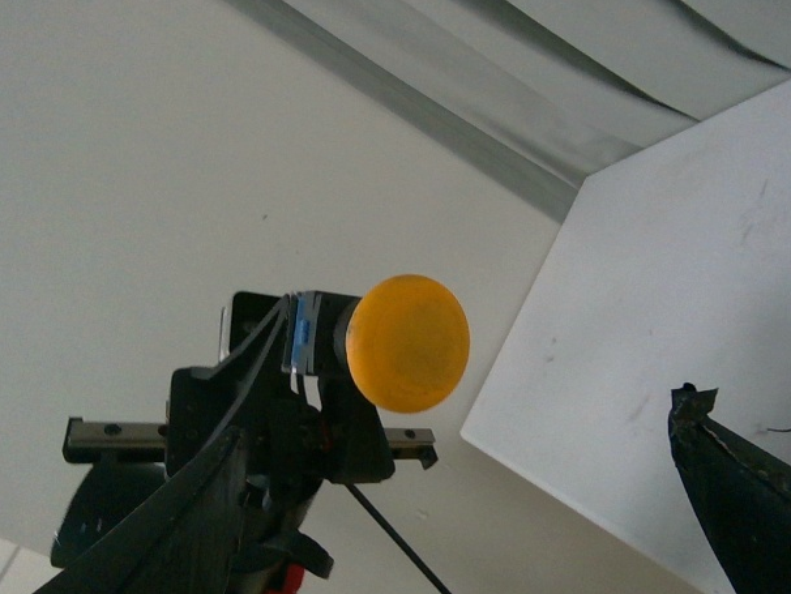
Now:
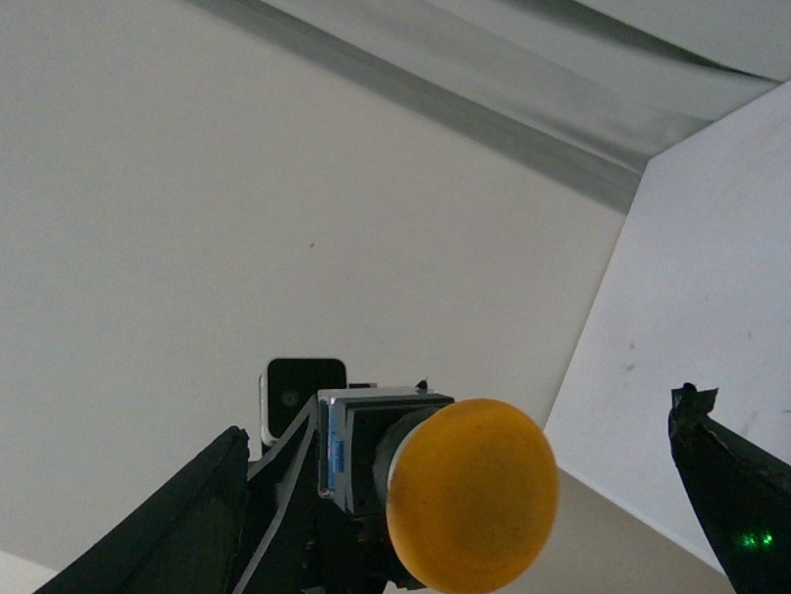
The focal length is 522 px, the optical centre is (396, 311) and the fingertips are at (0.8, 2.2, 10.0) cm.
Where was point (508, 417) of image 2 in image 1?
[438, 287]
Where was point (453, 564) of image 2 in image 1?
[390, 381]
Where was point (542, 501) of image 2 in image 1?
[456, 354]
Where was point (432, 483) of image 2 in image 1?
[381, 323]
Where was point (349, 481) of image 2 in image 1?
[311, 348]
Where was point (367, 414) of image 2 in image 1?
[331, 297]
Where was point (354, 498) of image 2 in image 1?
[314, 362]
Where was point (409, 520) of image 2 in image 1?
[363, 342]
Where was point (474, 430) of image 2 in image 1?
[413, 291]
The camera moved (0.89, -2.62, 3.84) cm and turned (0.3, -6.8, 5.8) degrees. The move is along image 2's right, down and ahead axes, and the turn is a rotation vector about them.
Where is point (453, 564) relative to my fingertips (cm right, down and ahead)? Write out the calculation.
In image 1: (390, 381)
Lens distortion: small
Corrected for the turn = (390, 381) rotated by (-0.3, 6.8, -5.8) degrees = (459, 381)
Parallax in y = 381 - 564 = -183 px
Pixels from centre = 381 - 311 = 70 px
Depth = (focal length × move down - pixels from centre × move ahead) / parallax = (522 × (-2.62) - 70 × 3.84) / (-183) = (-1367.64 - 268.8) / (-183) = -1636.44 / (-183) = 8.9 cm
Right of the camera = (x - centre x) × depth / focal length = (453 - 396) × 8.9 / 522 = 1.0 cm
Down from the camera = (y - centre y) × depth / focal length = (564 - 311) × 8.9 / 522 = 4.3 cm
From the fingertips = (right, down, depth) - fingertips = (1.0, 4.3, 8.9) - (0.8, 2.2, 10.0) = (0.2, 2.1, -1.1) cm
If I closed now, would that point be between the fingertips? maybe
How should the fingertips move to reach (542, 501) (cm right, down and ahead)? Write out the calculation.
In image 1: (456, 354)
Lens distortion: small
Corrected for the turn = (456, 354) rotated by (-0.3, 6.8, -5.8) degrees = (524, 348)
Parallax in y = 348 - 501 = -153 px
Pixels from centre = 348 - 311 = 37 px
Depth = (focal length × move down - pixels from centre × move ahead) / parallax = (522 × (-2.62) - 37 × 3.84) / (-153) = (-1367.64 - 142.08) / (-153) = -1509.72 / (-153) = 9.9 cm
Right of the camera = (x - centre x) × depth / focal length = (542 - 396) × 9.9 / 522 = 2.8 cm
Down from the camera = (y - centre y) × depth / focal length = (501 - 311) × 9.9 / 522 = 3.6 cm
From the fingertips = (right, down, depth) - fingertips = (2.8, 3.6, 9.9) - (0.8, 2.2, 10.0) = (2.0, 1.4, -0.1) cm
If I closed now, would that point be between the fingertips? maybe
